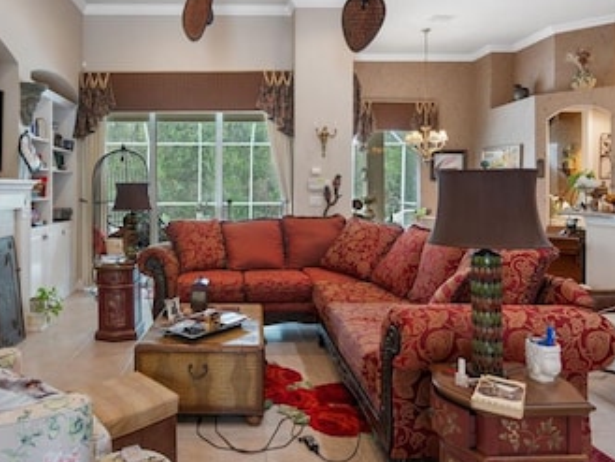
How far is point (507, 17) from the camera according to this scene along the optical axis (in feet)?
20.9

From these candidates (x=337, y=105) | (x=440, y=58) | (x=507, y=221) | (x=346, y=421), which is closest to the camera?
(x=507, y=221)

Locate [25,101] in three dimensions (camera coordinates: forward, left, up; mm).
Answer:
(3887, 2608, 1189)

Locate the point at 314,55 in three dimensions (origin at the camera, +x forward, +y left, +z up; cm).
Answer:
(552, -5, 212)

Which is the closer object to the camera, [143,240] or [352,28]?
[352,28]

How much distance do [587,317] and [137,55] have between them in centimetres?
529

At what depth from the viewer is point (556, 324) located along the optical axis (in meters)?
2.05

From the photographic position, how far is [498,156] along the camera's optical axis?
757cm

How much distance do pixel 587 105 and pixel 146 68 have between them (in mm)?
5664

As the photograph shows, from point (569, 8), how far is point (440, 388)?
6214mm

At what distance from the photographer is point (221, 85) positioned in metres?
5.64

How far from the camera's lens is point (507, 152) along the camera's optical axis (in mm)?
7351

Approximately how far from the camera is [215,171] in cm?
602

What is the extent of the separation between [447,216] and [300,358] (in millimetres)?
2247

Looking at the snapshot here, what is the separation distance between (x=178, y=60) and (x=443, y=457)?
5157mm

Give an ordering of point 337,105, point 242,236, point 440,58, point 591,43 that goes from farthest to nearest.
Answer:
point 440,58, point 591,43, point 337,105, point 242,236

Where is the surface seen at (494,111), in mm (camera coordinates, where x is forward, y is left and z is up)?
(7579, -2772, 1882)

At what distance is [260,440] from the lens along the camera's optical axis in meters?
2.49

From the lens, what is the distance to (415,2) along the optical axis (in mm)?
5657

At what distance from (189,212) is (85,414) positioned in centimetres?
472

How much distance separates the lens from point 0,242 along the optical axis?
3.47 meters

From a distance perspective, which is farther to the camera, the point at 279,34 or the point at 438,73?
the point at 438,73

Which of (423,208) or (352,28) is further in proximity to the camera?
(423,208)
